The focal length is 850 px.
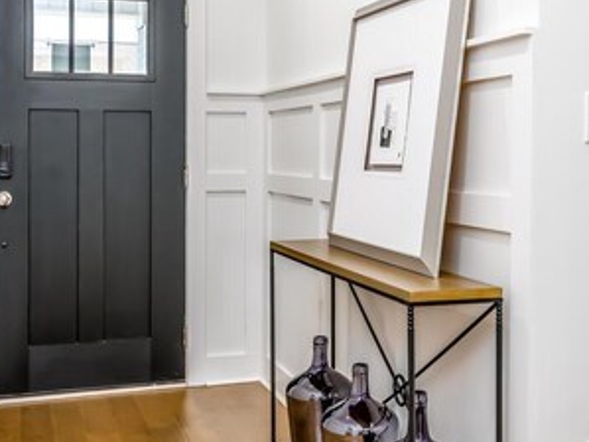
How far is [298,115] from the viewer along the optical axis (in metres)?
3.67

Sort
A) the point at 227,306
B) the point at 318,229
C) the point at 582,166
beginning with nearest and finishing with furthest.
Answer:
1. the point at 582,166
2. the point at 318,229
3. the point at 227,306

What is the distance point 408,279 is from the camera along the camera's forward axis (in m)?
2.11

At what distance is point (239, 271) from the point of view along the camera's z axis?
415 centimetres

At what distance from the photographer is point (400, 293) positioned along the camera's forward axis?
1970mm

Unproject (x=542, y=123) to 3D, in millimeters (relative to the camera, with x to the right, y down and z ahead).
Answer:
(566, -222, 1907)

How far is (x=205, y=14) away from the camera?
13.1 ft

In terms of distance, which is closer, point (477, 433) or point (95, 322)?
point (477, 433)

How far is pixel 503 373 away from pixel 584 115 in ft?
2.12

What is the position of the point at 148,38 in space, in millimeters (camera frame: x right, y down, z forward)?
(-674, -846, 3931)

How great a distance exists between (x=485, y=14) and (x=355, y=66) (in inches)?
28.8

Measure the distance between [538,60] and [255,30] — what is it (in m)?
2.39

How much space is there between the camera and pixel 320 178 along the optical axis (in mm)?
3398

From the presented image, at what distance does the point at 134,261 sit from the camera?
3.99 metres

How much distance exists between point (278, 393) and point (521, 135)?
2221 mm

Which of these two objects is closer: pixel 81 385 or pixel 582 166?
pixel 582 166

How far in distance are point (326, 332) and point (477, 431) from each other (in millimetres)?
1201

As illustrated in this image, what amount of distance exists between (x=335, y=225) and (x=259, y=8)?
1.70m

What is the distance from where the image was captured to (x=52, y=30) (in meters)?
3.80

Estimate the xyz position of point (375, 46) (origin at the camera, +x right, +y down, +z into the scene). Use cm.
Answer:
(25, -55, 264)

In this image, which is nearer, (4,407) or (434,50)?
(434,50)

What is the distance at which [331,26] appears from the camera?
10.6 ft

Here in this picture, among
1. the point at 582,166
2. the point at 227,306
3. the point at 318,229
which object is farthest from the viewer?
the point at 227,306
